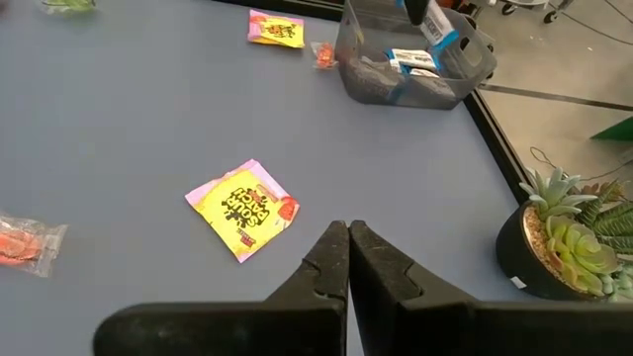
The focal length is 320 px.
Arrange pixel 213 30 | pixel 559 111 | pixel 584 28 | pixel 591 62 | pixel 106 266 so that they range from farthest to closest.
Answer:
pixel 584 28 → pixel 591 62 → pixel 559 111 → pixel 213 30 → pixel 106 266

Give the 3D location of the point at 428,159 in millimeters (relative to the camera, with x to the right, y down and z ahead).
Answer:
(137, -25, 398)

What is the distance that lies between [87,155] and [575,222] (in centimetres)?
44.2

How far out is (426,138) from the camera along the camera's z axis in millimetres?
421

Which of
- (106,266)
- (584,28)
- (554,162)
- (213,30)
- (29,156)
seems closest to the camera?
(106,266)

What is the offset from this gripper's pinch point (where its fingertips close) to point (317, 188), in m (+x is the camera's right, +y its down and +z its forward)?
(-0.011, -0.010, 0.221)

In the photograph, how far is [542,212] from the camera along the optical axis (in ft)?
0.963

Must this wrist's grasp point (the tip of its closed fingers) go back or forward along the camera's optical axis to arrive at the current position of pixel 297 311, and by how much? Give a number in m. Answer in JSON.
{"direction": "back", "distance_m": 0.075}

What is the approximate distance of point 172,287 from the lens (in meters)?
0.242

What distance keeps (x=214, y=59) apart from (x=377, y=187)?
0.254m

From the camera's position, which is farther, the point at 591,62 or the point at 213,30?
the point at 591,62

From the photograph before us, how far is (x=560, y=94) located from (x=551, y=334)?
3.124m

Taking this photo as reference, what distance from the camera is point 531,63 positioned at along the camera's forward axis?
8.622 ft

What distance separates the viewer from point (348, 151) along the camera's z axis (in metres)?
0.370

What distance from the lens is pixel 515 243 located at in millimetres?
303

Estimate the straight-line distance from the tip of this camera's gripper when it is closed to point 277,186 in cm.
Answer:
21.2

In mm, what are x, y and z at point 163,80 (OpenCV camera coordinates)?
(-173, -111, 356)

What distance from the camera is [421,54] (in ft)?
1.660

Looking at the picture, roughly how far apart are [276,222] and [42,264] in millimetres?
174

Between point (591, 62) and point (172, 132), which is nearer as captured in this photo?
point (172, 132)

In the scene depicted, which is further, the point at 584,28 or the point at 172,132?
the point at 584,28

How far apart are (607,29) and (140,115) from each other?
501.2cm

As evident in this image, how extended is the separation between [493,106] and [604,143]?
0.869 meters

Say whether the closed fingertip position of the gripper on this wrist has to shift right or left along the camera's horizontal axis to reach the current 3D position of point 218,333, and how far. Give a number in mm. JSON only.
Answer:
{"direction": "left", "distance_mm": 22}

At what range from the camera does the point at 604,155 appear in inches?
83.60

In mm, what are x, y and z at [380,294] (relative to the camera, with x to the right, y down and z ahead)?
(13, 25, 69)

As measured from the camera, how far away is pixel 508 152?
0.427 metres
